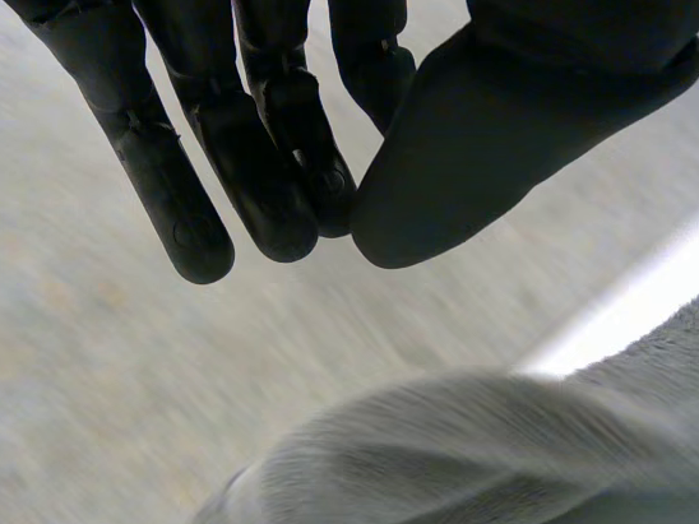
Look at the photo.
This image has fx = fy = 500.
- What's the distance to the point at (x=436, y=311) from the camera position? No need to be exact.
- About 696 mm
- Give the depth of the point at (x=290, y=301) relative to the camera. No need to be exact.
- About 664 mm
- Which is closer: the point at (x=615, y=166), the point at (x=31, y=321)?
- The point at (x=31, y=321)
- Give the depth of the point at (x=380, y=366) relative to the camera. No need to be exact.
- About 669 mm
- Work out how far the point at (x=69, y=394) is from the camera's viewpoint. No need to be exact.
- About 599 mm
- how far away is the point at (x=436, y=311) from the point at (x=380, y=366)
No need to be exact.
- About 110 mm
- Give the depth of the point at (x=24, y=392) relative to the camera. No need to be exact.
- About 592 mm
